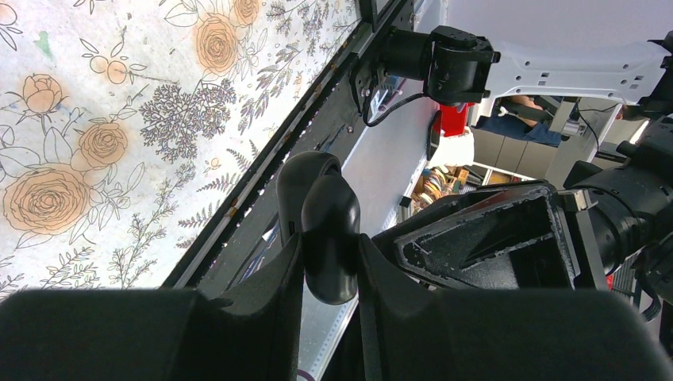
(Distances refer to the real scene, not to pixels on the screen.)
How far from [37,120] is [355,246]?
0.172 metres

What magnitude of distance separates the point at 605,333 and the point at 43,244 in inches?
9.77

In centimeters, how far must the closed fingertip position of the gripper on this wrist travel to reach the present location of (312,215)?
2.7

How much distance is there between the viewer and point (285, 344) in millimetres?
82

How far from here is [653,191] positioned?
22.5cm

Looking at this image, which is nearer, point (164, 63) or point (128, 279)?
point (164, 63)

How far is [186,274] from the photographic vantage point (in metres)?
0.297

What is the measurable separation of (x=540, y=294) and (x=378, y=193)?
67.6 cm

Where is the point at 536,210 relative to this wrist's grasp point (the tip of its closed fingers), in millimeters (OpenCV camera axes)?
(102, -10, 21)

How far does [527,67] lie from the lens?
411 mm

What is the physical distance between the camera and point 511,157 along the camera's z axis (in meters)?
4.322

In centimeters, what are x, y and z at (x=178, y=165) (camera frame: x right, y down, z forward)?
(-11.9, -2.1, 25.3)

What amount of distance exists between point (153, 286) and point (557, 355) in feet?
0.970

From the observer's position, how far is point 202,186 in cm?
28.0

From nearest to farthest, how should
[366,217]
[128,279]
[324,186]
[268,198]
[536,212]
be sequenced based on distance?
[324,186], [536,212], [128,279], [268,198], [366,217]

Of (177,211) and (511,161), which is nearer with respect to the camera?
(177,211)

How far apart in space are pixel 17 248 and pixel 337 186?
181 millimetres

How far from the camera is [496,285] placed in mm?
175

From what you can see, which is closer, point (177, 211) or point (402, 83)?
point (177, 211)

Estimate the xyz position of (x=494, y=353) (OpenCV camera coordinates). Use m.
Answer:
(0.015, 0.015, 0.031)

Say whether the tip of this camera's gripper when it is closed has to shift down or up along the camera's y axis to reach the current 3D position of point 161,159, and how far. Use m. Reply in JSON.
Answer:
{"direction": "up", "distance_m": 0.043}

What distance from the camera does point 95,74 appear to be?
0.609ft

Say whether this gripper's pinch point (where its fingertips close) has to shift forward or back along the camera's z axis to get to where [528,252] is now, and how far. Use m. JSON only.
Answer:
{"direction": "forward", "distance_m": 0.030}

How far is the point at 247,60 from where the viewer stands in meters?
0.280

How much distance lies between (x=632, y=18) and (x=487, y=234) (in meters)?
0.681

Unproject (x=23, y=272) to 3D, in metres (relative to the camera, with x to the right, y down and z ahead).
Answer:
(-0.173, 0.043, 0.186)

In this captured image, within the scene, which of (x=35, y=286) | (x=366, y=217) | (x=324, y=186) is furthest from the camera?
(x=366, y=217)
